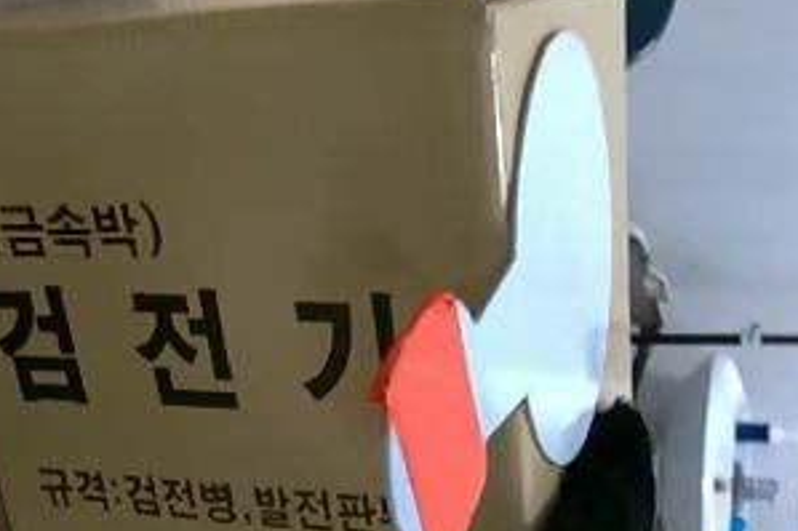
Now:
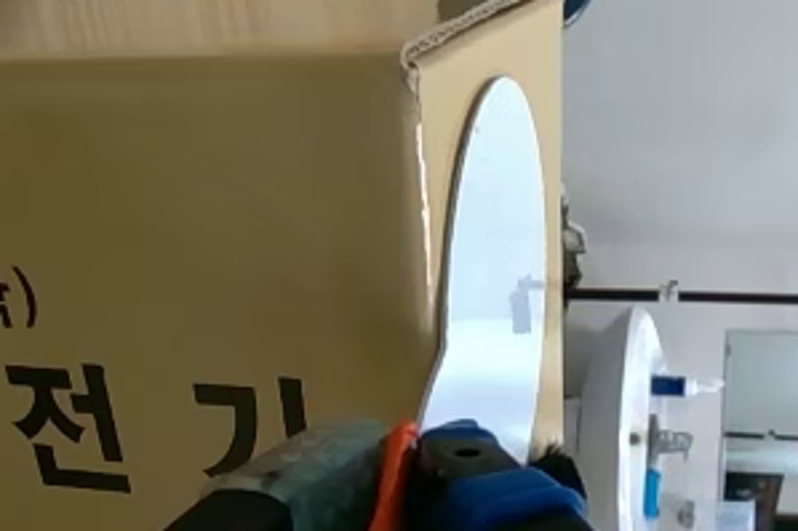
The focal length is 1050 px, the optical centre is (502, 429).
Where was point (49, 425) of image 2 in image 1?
[168, 348]
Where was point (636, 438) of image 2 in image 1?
[720, 486]
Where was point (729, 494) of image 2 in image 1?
out of view
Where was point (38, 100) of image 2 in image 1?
[166, 46]
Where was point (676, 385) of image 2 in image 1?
[761, 432]
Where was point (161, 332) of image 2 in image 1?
[266, 253]
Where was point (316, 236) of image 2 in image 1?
[403, 156]
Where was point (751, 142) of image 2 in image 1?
out of view
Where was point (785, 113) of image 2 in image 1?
out of view
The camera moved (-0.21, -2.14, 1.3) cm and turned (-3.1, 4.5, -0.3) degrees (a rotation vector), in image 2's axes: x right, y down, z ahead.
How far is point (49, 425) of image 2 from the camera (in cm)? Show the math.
Match in image 1: (168, 348)
Lens distortion: small
Corrected for the turn = (168, 348) rotated by (3.1, -4.5, 0.3) degrees = (73, 285)
Shift in y = 285 - 425 = -140 px
Pixels from centre = 285 - 429 = -144 px
Depth = (focal length · move down - pixels from centre · move ahead) / shift = (1050 · (-2.14) - (-144) · 1.3) / (-140) = (-2247 - (-187.2)) / (-140) = -2059.8 / (-140) = 14.7 cm
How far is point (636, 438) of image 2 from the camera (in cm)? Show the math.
Match in image 1: (720, 486)
Lens distortion: small
Corrected for the turn = (720, 486) rotated by (3.1, -4.5, 0.3) degrees = (635, 430)
Shift in y = 430 - 438 = -8 px, too small to triangulate
Estimated depth ≈ 236.7 cm
